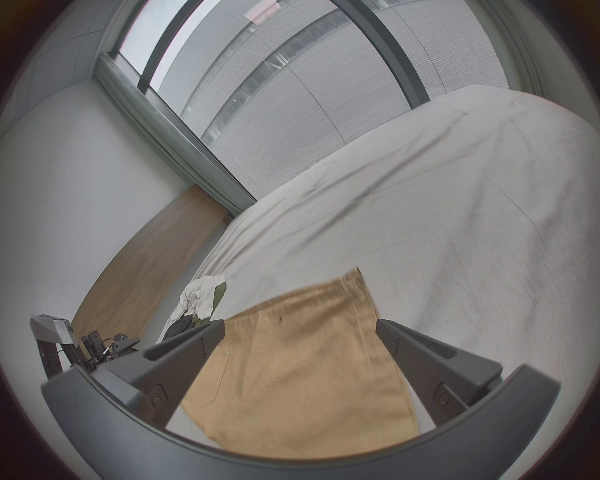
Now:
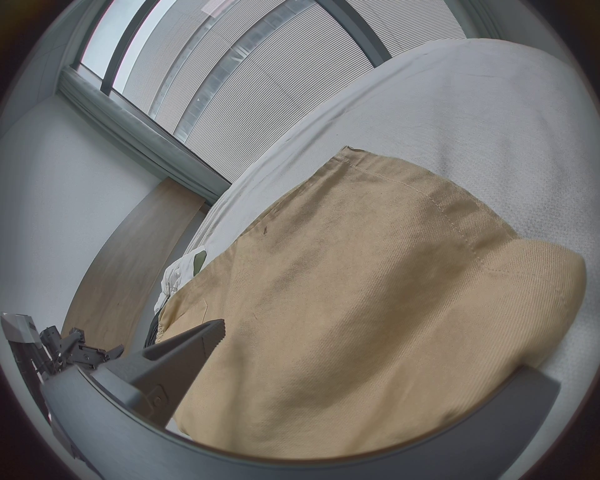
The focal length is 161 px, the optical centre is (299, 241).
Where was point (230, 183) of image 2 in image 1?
[254, 200]
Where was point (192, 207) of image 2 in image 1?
[215, 217]
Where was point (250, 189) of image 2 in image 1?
[272, 238]
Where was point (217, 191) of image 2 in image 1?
[240, 205]
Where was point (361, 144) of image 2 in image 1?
[369, 272]
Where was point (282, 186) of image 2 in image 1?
[299, 267]
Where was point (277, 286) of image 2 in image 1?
[284, 384]
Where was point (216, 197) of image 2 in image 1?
[238, 210]
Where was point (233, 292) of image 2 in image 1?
[254, 366]
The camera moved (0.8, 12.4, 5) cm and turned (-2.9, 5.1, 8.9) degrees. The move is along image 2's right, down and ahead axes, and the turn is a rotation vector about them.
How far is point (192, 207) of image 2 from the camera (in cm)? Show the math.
In image 1: (215, 217)
Lens distortion: too large to triangulate
Depth ≈ 109.6 cm
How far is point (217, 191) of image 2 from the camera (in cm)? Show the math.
In image 1: (240, 205)
Lens distortion: too large to triangulate
Depth ≈ 116.8 cm
